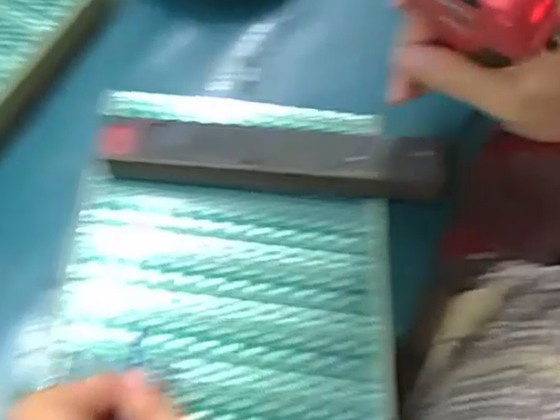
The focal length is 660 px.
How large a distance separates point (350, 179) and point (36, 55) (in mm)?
196

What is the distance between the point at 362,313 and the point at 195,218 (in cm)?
10.0

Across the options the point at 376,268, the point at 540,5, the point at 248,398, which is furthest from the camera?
the point at 376,268

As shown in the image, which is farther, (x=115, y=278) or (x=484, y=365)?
(x=484, y=365)

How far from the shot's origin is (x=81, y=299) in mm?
337

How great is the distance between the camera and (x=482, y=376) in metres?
0.385

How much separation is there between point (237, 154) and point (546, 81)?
0.157 m

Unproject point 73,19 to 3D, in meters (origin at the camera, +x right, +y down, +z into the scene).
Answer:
(-0.127, -0.116, 0.380)

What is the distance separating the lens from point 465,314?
1.476 feet

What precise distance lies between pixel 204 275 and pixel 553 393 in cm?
17.8

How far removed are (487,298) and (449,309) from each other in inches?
1.01

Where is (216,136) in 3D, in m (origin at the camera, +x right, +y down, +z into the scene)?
(-0.036, -0.042, 0.372)

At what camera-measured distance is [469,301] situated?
451 millimetres

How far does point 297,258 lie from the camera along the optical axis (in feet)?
1.198

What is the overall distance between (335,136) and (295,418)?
150mm

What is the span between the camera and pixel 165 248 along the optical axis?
0.358m

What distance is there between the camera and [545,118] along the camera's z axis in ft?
1.081

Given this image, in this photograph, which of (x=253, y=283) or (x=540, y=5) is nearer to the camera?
(x=540, y=5)

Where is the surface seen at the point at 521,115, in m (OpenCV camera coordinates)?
(0.113, -0.046, 0.324)

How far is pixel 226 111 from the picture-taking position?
0.403 m

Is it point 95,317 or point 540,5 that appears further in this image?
point 95,317

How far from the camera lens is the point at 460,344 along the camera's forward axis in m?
0.427

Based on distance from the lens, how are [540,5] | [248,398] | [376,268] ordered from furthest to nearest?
[376,268], [248,398], [540,5]
